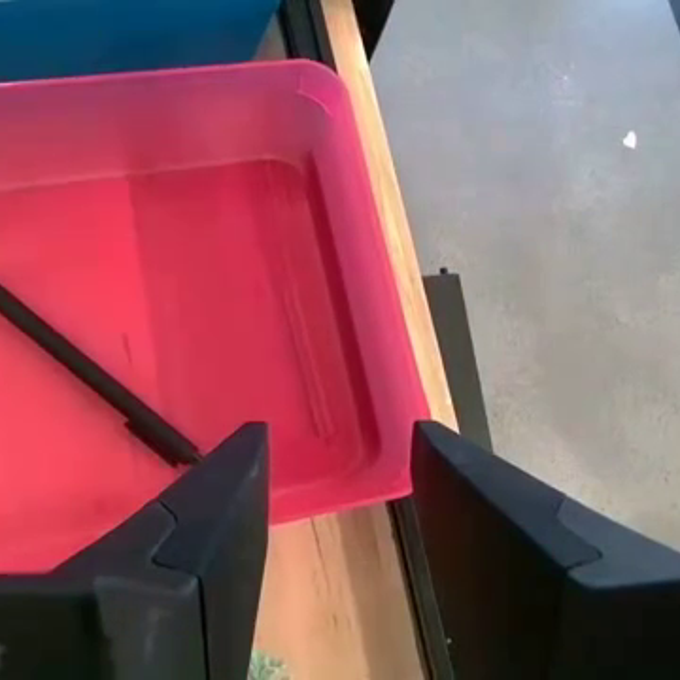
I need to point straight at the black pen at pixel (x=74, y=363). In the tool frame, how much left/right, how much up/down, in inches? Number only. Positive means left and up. (4.3, -2.0)
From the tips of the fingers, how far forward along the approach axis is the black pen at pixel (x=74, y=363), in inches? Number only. 6.3
